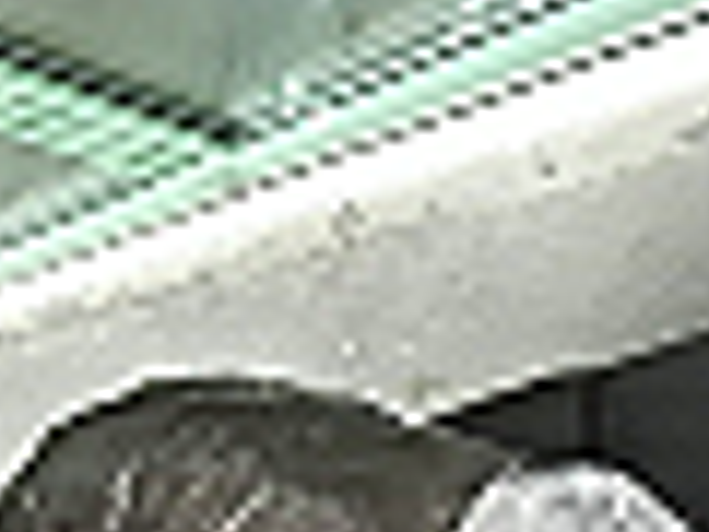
Input: How far is the dark bag seen at 242,526 from where the picture was taken? Reply in plain English.
Output: 58.7 cm, roughly.
Input: Which is more close to camera, the point at 691,325 or the point at 502,384? Reply in plain English.
Output: Pretty sure it's the point at 691,325.
Input: Which lies at the greater depth: the point at 561,407 or the point at 183,65? Reply in plain English.
Output: The point at 183,65 is further.
Input: How far is the point at 407,100 from me, looking through this camera? Reply in plain English.
Output: Somewhere near 138.3 cm.
Input: I want the one farther from the camera, the point at 194,135 or the point at 573,277. Reply in plain English.
Output: the point at 194,135
Input: Tell me how far it is between the point at 573,277 and the dark bag seen at 242,526. Reply in plain English.
Output: Just about 65.9 cm.
